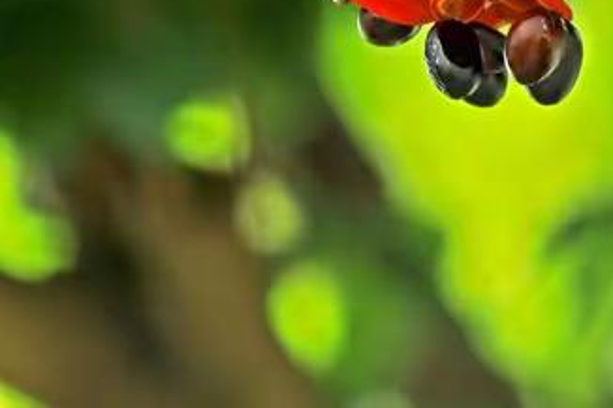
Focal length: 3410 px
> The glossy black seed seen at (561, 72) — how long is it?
2.0 centimeters
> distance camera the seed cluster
80.0 centimeters
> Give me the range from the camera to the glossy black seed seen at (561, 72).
79.9 centimeters
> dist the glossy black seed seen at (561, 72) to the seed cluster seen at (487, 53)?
1.8 centimeters
